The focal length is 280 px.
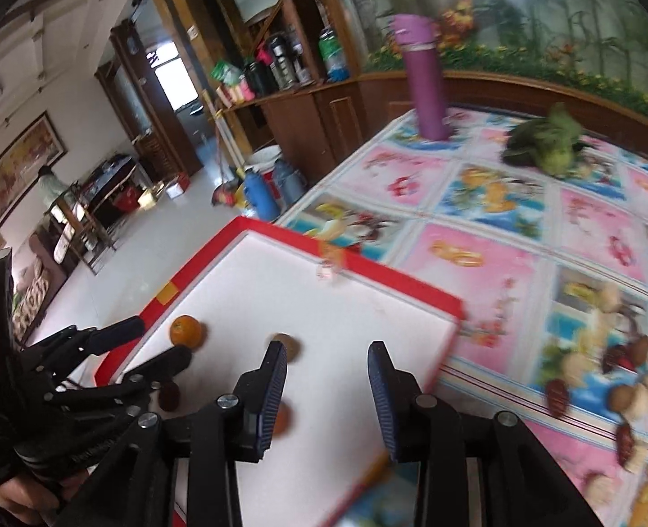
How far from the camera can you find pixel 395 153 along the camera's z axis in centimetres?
40.3

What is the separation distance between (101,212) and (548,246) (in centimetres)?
408.4

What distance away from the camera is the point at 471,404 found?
14.8 cm

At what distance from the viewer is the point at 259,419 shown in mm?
69

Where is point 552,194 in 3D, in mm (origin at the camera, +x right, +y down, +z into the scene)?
(282, -89, 250)

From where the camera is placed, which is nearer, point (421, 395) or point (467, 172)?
point (421, 395)

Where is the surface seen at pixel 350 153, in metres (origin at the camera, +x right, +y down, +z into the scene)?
(0.147, -0.618, 1.463)

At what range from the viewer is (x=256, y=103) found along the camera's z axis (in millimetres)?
1435

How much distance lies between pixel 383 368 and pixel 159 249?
244.1cm

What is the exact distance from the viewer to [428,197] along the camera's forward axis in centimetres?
30.7

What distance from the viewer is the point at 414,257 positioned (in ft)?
0.823

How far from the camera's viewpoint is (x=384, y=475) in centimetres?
13.3

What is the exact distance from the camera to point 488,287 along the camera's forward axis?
204mm

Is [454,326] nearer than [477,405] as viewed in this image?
No

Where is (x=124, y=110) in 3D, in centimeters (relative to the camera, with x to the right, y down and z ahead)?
(-316.8, -247.4, 304.6)

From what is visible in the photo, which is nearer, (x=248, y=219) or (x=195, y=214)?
(x=248, y=219)

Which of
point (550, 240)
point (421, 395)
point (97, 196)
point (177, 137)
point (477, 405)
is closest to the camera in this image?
point (421, 395)

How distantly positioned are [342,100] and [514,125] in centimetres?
106.7

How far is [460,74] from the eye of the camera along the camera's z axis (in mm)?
856

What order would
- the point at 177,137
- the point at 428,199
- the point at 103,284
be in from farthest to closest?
the point at 177,137 > the point at 103,284 > the point at 428,199

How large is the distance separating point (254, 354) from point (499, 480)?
201mm

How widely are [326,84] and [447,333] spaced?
1.404m

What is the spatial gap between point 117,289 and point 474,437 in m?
2.568
